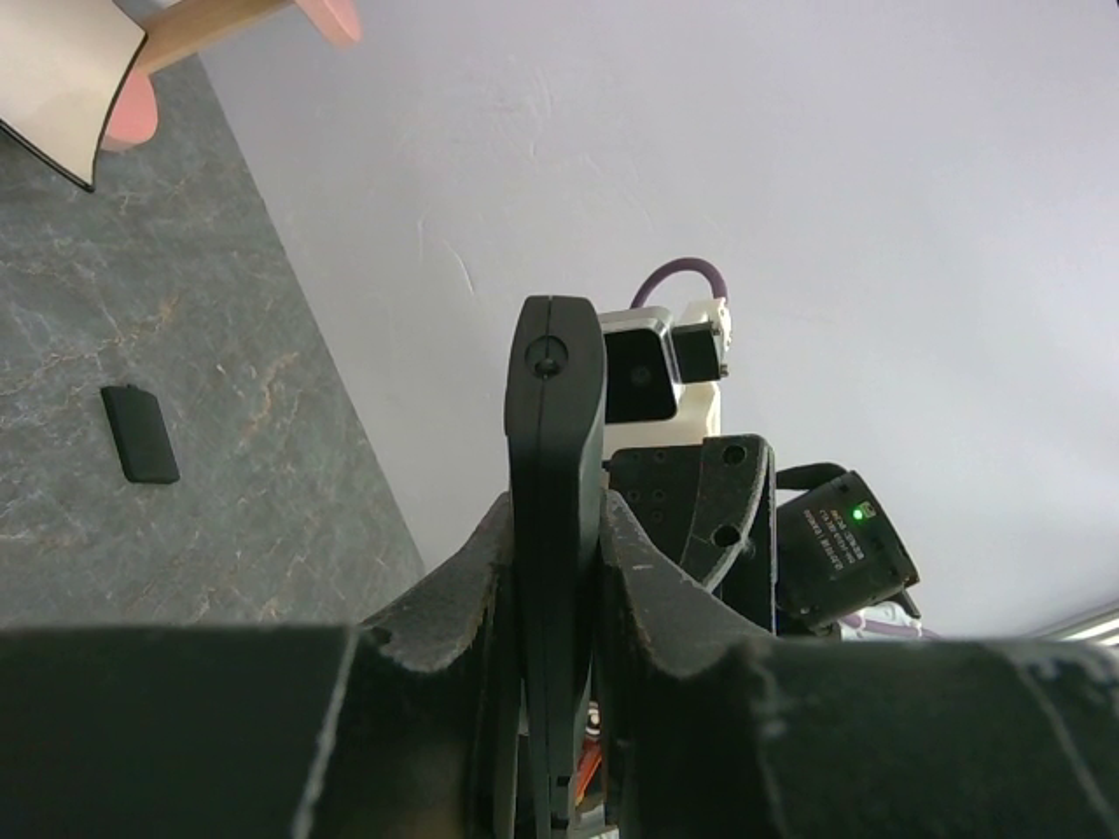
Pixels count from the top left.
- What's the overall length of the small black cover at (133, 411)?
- Looks like 5.9 centimeters.
